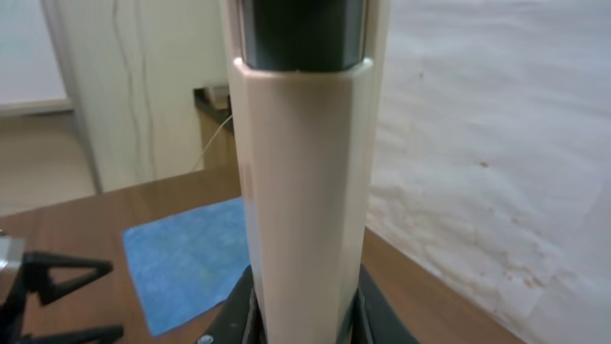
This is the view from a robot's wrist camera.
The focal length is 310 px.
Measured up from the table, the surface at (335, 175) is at 423 millimeters.
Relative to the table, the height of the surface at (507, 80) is 383 millimeters.
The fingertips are 376 millimeters off the table.
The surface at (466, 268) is 53 millimeters above the table.
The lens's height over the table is 448 millimeters.
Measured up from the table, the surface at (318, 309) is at 390 millimeters.
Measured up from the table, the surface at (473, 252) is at 93 millimeters.
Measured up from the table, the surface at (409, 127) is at 265 millimeters.
